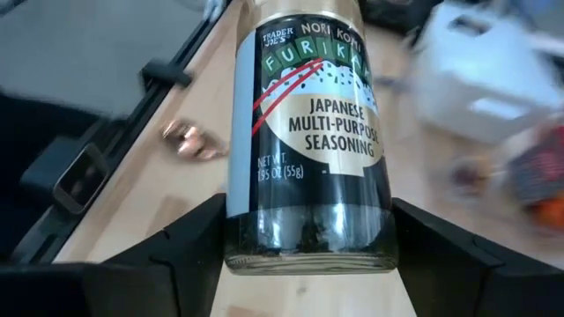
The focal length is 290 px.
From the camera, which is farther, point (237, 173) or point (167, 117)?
point (167, 117)

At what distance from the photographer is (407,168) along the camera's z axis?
0.340m

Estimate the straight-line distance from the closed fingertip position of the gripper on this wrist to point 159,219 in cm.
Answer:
19.4

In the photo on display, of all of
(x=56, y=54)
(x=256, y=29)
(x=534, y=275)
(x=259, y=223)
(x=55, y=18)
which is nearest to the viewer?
(x=534, y=275)

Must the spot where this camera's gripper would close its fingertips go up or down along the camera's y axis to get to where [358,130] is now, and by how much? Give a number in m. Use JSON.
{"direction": "up", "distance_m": 0.027}

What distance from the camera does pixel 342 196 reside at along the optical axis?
0.077 metres

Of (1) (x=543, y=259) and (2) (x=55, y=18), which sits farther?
(2) (x=55, y=18)

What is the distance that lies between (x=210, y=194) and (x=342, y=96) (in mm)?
217

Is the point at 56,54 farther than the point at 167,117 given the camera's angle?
Yes

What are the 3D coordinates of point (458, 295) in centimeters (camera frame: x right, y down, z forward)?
(4.1, 3.2, 6.6)

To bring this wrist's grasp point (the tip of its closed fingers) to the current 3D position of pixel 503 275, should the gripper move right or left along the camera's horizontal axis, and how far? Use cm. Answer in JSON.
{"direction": "right", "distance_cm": 3.3}

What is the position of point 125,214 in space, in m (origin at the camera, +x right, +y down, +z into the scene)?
(-0.141, 0.048, 0.254)

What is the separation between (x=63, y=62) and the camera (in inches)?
54.09

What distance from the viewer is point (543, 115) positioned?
331 millimetres

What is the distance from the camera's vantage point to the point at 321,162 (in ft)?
0.259

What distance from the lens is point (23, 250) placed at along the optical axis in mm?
226

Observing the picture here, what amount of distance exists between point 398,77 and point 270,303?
1.229 feet

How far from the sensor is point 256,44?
9.9 cm

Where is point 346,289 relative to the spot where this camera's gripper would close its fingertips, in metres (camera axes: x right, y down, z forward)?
(0.046, 0.095, 0.141)

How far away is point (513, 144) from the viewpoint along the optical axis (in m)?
0.397

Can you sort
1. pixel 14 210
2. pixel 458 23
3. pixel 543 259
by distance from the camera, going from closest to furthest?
pixel 14 210 → pixel 543 259 → pixel 458 23

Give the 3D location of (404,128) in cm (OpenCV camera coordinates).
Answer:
(16.2, -4.3, 37.8)

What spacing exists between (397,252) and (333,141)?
38 mm

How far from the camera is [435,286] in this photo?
0.244 feet

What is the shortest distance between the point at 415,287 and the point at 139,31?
6.235ft

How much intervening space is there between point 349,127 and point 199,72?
1.087 feet

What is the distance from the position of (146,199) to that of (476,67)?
0.535m
